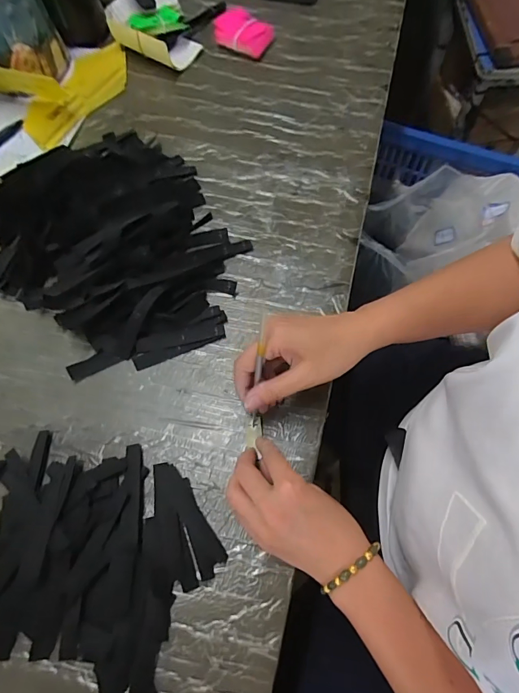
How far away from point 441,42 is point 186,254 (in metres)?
1.20

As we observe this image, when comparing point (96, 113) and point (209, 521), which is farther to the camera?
point (96, 113)

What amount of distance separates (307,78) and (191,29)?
0.540 feet

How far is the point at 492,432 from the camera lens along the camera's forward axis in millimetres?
217

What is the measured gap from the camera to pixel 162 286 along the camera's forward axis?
428mm

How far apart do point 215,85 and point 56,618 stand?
2.057ft

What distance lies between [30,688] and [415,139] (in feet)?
3.14

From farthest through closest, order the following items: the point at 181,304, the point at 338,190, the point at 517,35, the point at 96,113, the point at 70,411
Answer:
1. the point at 517,35
2. the point at 96,113
3. the point at 338,190
4. the point at 181,304
5. the point at 70,411

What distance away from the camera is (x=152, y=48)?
0.59m

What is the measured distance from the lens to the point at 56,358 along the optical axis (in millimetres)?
426

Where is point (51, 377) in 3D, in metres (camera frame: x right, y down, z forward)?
(-0.211, 0.037, 0.416)

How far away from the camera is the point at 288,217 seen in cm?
49.6

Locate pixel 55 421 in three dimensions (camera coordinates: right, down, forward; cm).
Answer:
(-19.9, 7.8, 39.3)

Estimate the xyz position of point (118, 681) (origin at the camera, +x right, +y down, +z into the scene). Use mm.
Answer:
(-114, 273, 285)

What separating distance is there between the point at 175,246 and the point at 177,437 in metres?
0.21

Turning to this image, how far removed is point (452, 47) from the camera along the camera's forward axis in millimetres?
1226

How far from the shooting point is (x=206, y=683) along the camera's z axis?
0.28 meters

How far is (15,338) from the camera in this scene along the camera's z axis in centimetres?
43.5

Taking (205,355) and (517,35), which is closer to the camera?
(205,355)

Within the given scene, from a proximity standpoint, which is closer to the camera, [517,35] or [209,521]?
[209,521]

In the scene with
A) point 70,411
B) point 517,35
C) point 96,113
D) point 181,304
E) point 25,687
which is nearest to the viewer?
point 25,687

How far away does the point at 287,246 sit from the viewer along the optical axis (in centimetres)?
47.7

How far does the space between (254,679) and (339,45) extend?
768 mm
